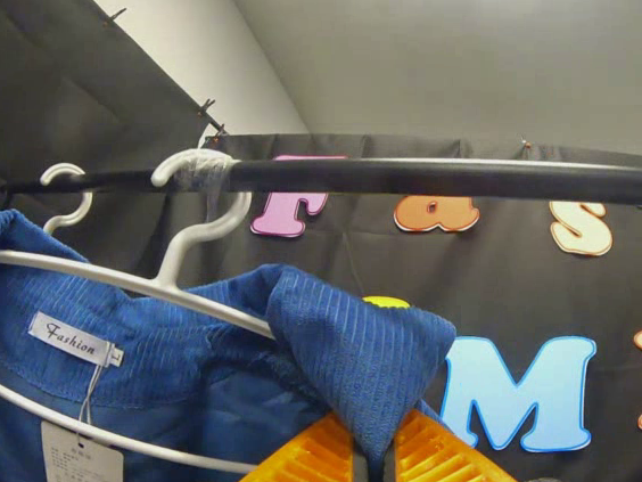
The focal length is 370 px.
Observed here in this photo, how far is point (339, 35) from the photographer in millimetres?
2005

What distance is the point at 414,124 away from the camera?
8.676ft

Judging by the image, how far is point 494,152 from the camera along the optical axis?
0.991 m

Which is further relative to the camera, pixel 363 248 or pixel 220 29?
pixel 220 29

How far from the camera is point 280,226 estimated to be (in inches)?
40.89

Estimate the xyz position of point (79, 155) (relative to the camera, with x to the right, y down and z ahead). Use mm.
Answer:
(-723, -269, 868)

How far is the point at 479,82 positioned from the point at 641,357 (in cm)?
219.2

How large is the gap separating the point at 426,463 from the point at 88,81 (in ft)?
4.061

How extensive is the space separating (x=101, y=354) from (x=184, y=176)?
0.120m

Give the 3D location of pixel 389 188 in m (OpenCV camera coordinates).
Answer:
(0.029, -0.026, 0.153)

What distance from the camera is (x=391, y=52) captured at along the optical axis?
2.041 meters

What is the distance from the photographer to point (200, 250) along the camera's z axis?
104.6 cm

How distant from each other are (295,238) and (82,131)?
0.753 m

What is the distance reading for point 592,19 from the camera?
4.038 feet

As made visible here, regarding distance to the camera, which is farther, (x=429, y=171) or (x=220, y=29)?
(x=220, y=29)

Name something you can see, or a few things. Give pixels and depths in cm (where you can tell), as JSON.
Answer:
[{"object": "rail", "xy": [507, 180], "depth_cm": 12.8}, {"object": "hanger", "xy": [121, 275]}]

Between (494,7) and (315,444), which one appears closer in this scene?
(315,444)

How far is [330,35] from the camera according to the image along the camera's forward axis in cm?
201.7
